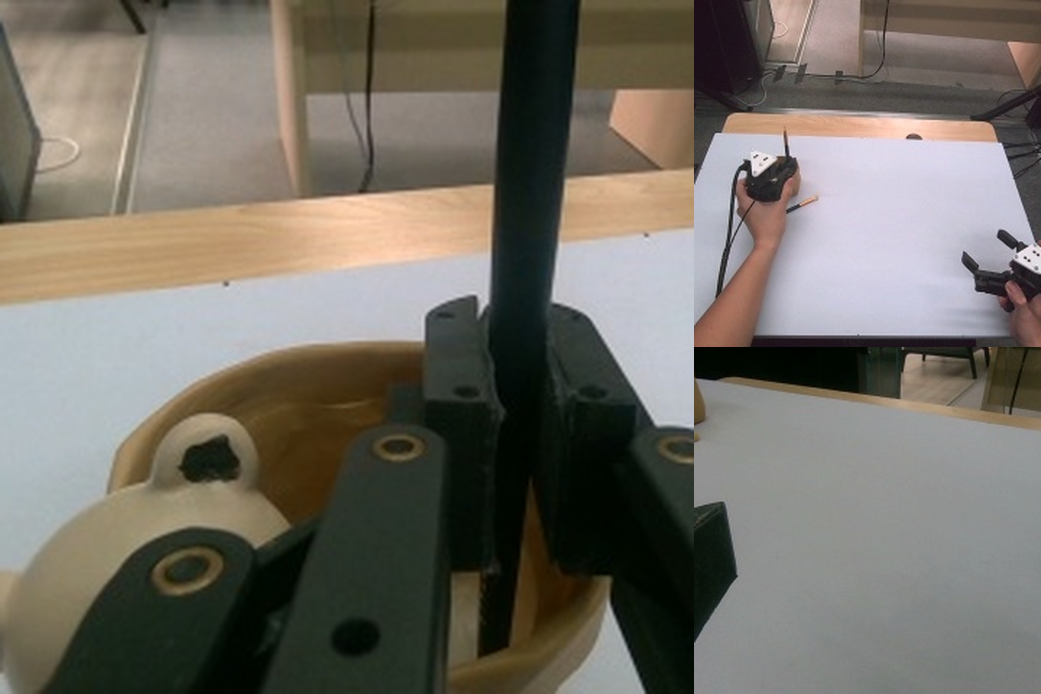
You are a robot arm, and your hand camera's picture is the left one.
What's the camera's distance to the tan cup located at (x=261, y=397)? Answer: Approximately 117 mm.
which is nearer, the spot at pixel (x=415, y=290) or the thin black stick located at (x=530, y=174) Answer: The thin black stick located at (x=530, y=174).
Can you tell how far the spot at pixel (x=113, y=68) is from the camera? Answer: Approximately 2560 mm.
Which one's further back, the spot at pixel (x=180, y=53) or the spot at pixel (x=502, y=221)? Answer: The spot at pixel (x=180, y=53).
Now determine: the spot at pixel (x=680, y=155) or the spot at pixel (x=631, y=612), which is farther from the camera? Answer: The spot at pixel (x=680, y=155).
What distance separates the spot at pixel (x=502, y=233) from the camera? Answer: Approximately 81 mm.
